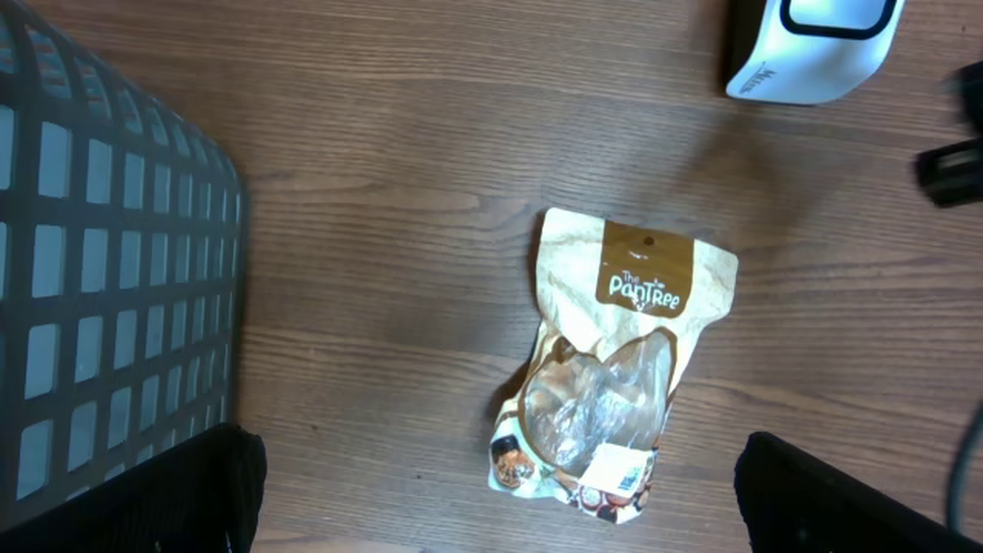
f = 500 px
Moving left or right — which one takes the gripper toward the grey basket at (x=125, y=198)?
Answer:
Left
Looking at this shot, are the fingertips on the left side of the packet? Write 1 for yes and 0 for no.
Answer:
1
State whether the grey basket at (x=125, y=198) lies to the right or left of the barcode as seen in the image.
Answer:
Left
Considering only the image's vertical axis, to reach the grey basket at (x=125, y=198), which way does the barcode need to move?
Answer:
Up
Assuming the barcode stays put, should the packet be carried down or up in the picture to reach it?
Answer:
Down
